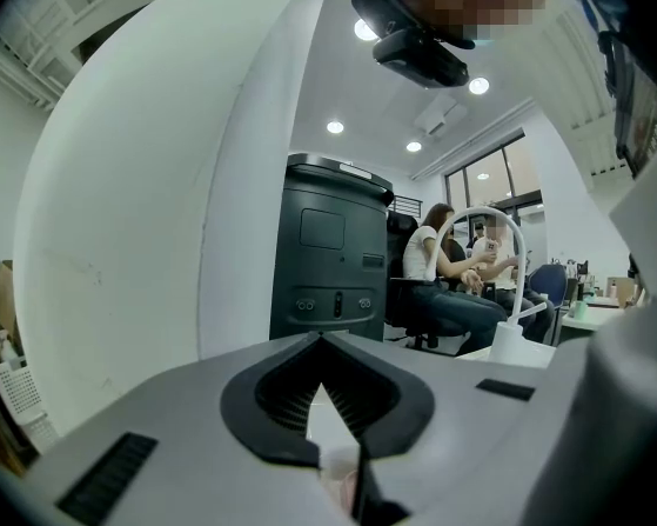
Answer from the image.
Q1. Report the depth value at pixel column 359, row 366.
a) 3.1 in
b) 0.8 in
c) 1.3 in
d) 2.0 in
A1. a) 3.1 in

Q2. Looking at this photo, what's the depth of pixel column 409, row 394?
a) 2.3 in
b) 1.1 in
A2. a) 2.3 in

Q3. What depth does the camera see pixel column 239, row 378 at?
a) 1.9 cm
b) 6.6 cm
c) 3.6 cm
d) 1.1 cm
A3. b) 6.6 cm

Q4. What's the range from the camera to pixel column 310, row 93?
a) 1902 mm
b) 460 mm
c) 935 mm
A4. c) 935 mm

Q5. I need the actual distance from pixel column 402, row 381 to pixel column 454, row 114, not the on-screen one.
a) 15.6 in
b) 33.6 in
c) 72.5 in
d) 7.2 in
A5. c) 72.5 in

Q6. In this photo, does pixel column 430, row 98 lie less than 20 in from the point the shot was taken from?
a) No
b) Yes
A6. a) No

